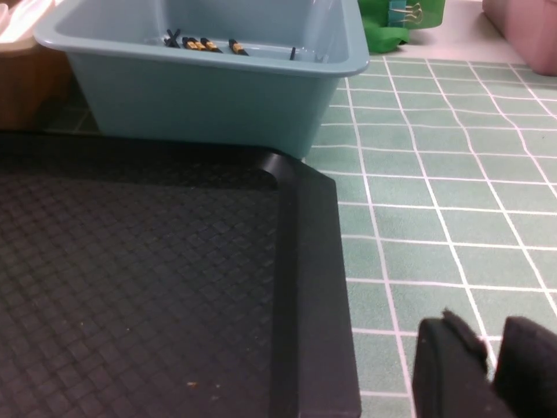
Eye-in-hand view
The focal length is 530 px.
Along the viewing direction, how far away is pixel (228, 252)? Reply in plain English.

It's roughly 0.331 metres from the lens.

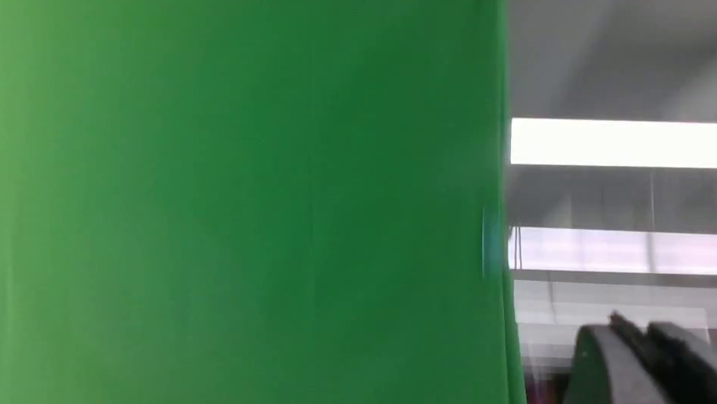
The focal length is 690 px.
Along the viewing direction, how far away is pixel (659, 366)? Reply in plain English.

It's roughly 0.103 metres from the lens.

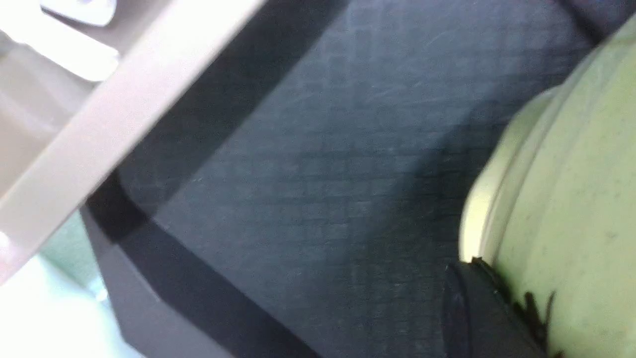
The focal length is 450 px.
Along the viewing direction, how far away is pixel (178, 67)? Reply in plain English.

It's roughly 0.106 metres from the lens.

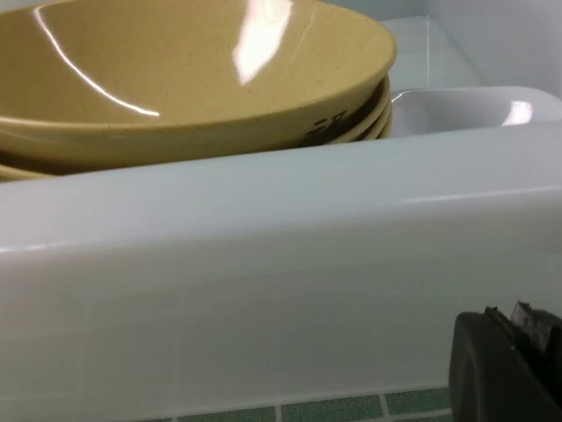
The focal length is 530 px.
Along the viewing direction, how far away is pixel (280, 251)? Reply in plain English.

It's roughly 0.131 metres from the lens.

